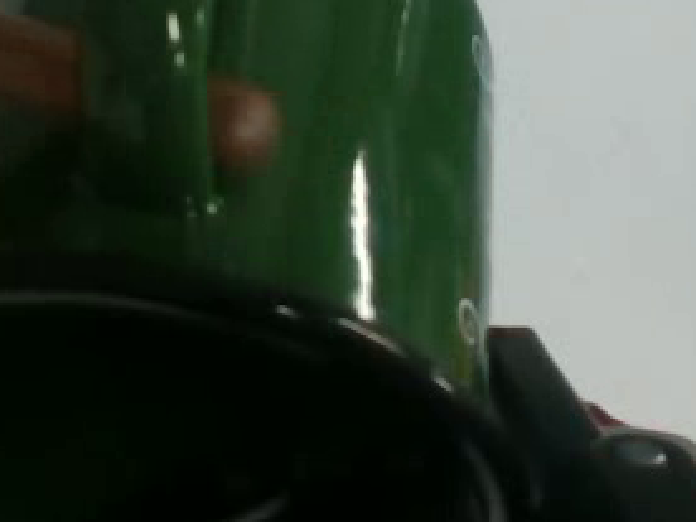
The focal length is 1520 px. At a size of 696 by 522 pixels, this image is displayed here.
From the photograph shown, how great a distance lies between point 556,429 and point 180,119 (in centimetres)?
5.0

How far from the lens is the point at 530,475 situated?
0.152 metres

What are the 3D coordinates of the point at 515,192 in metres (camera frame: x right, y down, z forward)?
(0.046, -0.019, 0.430)

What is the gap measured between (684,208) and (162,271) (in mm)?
359

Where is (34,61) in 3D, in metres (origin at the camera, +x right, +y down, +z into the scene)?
(-0.031, -0.020, 0.150)

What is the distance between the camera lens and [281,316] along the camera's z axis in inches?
5.22

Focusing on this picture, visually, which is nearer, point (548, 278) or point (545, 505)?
point (545, 505)

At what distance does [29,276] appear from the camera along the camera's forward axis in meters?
0.129

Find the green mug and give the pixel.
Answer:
(286,114)

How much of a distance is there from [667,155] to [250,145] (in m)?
0.350

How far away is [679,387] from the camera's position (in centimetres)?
44.2

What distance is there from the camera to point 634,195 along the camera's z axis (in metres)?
0.457

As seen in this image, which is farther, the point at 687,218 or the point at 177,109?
the point at 687,218

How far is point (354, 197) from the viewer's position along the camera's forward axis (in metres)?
0.146

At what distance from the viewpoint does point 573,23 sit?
468mm

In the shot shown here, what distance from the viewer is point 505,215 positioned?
16.72 inches

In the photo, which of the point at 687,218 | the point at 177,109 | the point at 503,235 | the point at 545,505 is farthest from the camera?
the point at 687,218
